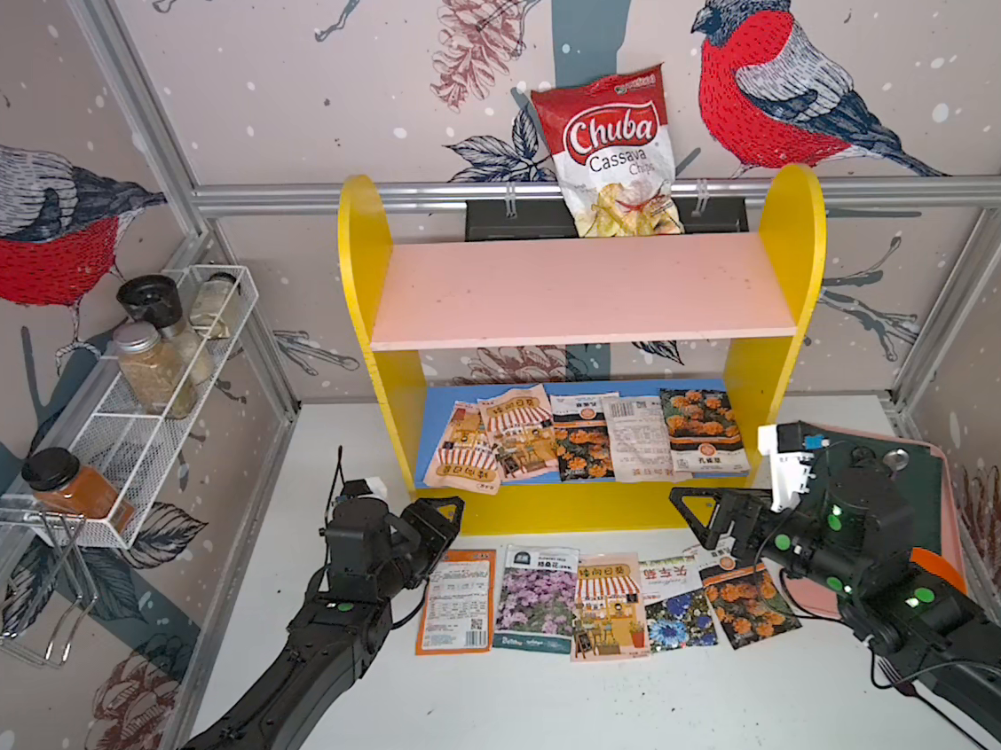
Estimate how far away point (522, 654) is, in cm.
91.3
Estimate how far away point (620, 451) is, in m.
0.95
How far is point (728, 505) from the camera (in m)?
0.63
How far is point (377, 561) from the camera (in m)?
0.68
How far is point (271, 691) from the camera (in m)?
0.52
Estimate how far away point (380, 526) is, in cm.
66.8
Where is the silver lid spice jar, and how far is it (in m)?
(152, 371), 0.725 m
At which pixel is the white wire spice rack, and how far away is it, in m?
(137, 415), 0.786 m
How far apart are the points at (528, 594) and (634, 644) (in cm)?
17.1
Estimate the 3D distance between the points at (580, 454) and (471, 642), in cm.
31.3
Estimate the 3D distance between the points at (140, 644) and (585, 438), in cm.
67.1
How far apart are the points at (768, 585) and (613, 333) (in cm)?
48.5
